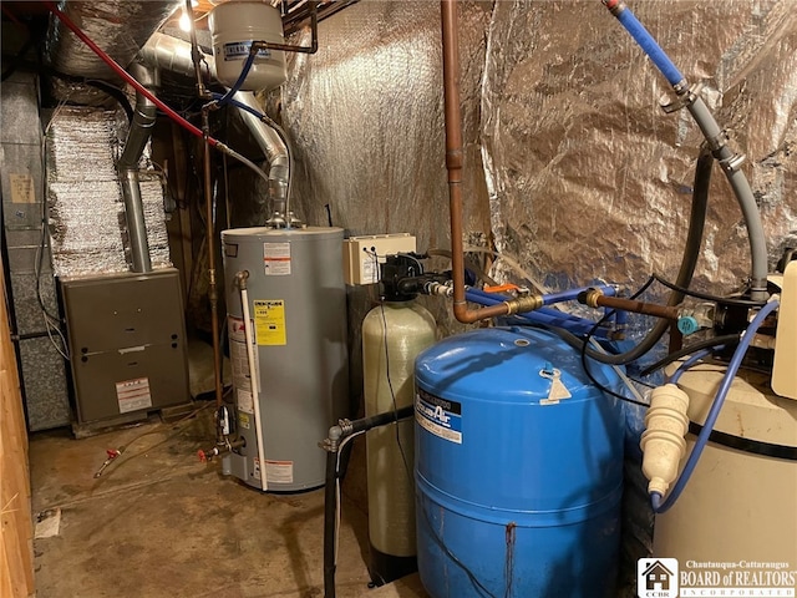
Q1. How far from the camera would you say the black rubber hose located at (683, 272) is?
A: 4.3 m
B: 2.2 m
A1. B

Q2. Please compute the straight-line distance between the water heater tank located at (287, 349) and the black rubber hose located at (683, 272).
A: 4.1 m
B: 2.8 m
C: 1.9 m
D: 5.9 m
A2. C

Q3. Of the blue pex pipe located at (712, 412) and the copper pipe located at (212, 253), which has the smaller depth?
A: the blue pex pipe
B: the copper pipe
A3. A

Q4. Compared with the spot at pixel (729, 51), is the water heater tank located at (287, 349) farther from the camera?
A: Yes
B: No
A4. A

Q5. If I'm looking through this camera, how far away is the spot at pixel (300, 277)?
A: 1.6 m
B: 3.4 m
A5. B

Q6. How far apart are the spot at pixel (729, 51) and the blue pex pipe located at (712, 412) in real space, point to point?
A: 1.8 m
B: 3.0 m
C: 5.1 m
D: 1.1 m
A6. D

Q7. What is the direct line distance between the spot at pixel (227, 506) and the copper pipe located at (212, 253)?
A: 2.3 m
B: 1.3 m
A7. B

